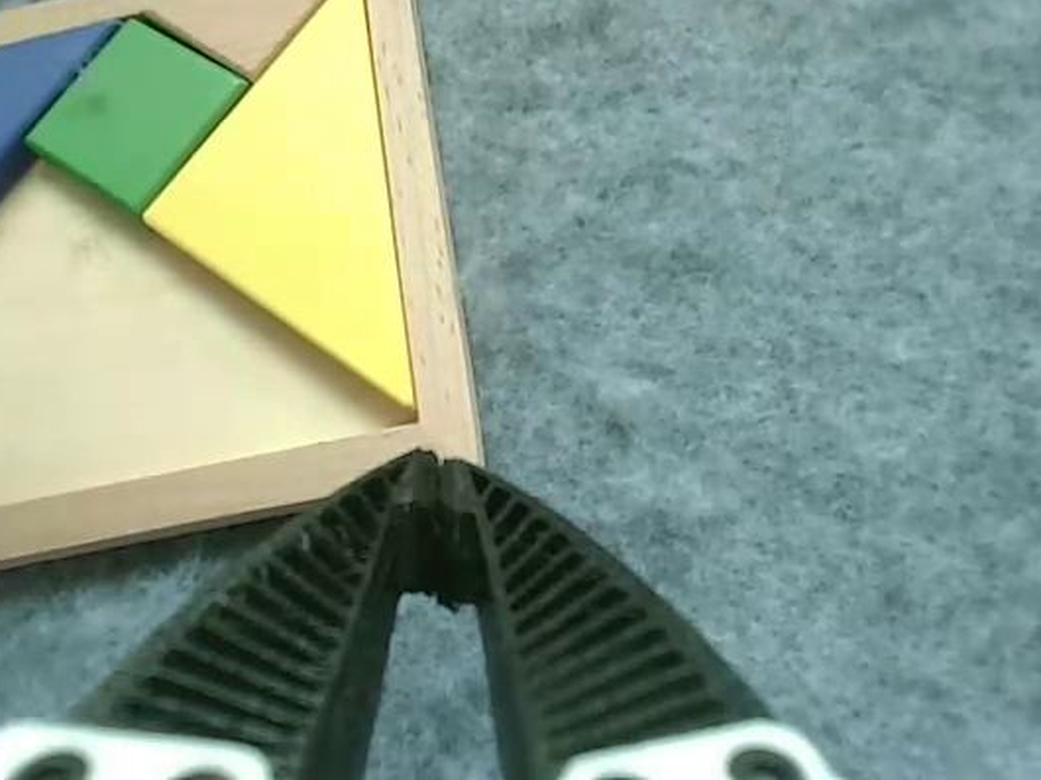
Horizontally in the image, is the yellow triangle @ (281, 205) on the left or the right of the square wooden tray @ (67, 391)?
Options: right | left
right

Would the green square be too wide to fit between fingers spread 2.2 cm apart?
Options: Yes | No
Yes

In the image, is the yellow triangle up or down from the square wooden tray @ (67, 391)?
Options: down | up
up

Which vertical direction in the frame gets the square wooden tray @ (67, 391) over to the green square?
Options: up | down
up

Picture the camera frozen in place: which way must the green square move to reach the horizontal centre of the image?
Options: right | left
right

